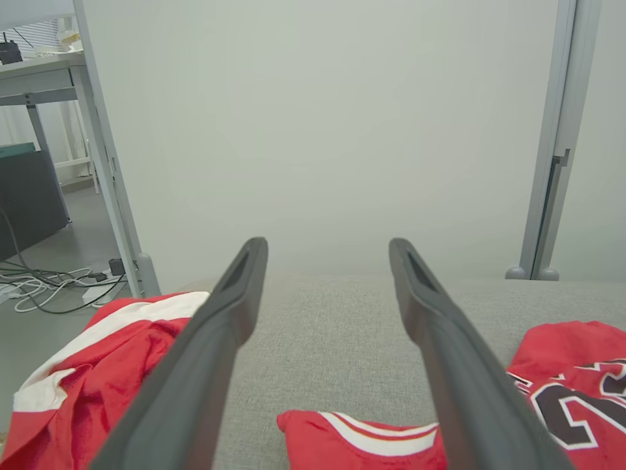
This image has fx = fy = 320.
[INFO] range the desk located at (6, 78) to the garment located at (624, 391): 1474 millimetres
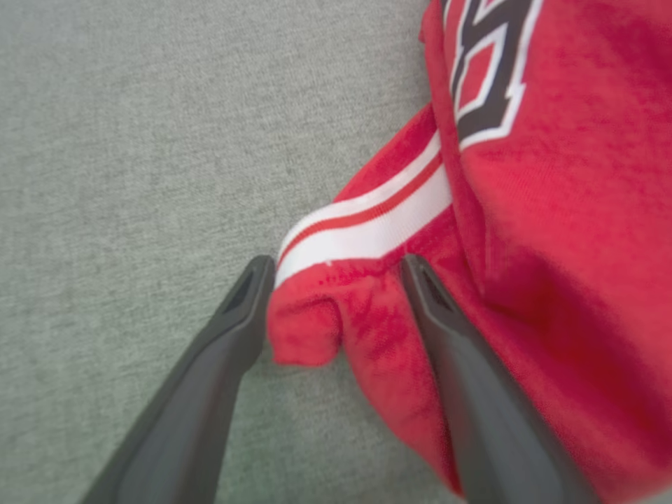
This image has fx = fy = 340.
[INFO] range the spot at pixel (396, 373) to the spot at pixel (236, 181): 78 millimetres
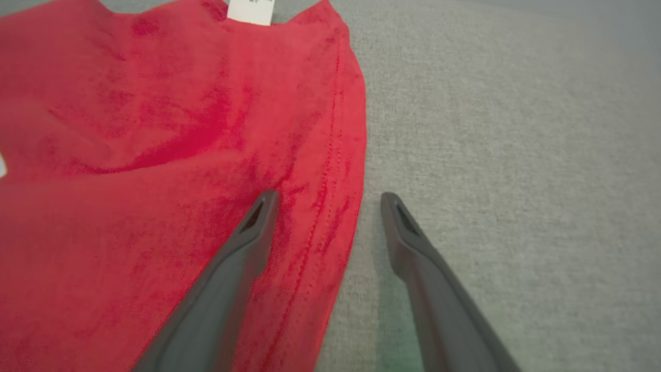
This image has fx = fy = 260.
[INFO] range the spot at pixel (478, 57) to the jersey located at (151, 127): 196 millimetres
